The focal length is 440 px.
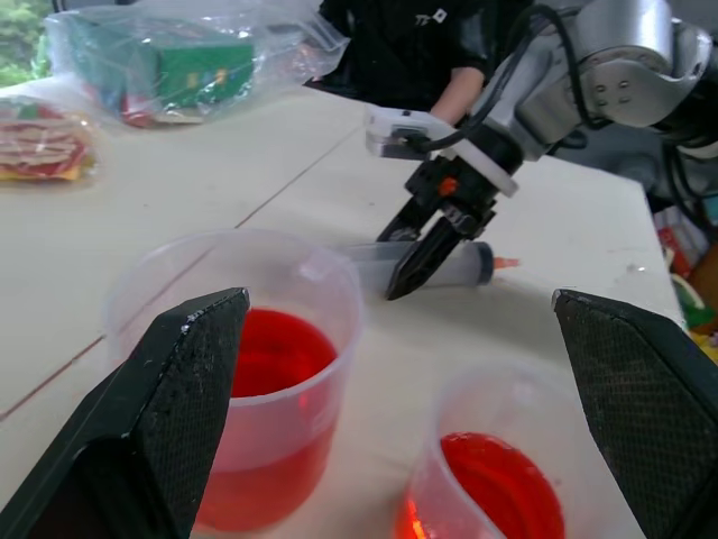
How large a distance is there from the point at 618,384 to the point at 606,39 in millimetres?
242

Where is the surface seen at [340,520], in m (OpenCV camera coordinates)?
(-0.009, 0.118, 0.209)

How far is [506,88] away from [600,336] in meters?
0.24

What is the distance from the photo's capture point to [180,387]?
2.64 inches

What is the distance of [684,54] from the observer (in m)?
0.25

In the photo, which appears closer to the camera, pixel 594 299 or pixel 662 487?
pixel 662 487

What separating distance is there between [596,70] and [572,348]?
0.22m

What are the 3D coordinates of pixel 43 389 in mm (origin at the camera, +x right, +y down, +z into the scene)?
(-170, 63, 234)

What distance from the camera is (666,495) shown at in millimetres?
65

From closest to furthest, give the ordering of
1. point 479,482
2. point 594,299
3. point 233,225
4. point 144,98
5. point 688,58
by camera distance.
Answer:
1. point 594,299
2. point 479,482
3. point 688,58
4. point 233,225
5. point 144,98

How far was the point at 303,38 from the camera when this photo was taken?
636mm

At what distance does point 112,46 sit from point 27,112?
118 mm

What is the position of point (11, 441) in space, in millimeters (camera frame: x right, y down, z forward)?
(-168, 82, 211)

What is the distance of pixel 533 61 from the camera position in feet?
0.90

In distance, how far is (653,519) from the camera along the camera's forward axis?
0.07m

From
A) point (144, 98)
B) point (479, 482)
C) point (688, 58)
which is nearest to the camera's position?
point (479, 482)

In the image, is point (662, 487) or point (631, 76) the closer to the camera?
point (662, 487)

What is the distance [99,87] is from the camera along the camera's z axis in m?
0.49

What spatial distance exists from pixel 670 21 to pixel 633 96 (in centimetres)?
4.3

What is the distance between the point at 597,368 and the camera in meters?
0.08

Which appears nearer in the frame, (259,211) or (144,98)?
(259,211)

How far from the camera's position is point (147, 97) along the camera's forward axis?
0.48m

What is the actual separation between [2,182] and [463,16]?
0.97 m
